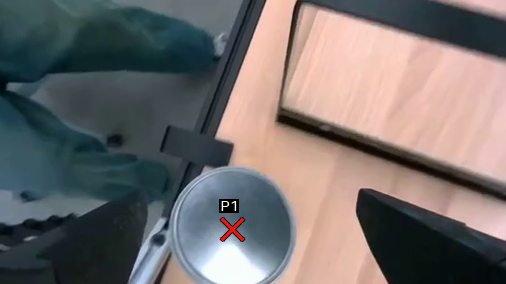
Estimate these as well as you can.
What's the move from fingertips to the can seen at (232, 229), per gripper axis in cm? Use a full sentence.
For the jaws to reach the can seen at (232, 229), they need to travel 0.8cm to the left, 4.4cm down and 4.4cm forward.

